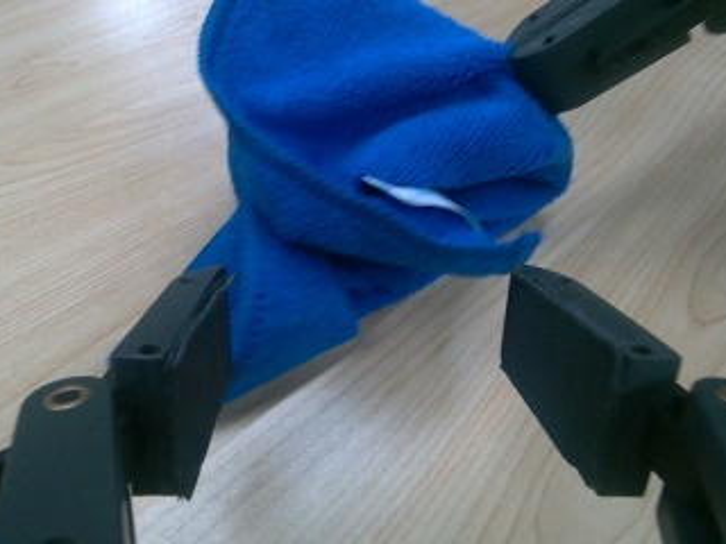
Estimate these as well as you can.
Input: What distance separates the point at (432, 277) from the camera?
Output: 17.4 centimetres
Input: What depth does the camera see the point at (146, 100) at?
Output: 22.3 centimetres
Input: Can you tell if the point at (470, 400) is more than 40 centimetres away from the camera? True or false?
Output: false
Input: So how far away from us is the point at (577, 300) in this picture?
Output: 8.6 centimetres
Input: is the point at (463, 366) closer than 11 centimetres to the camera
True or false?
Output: false
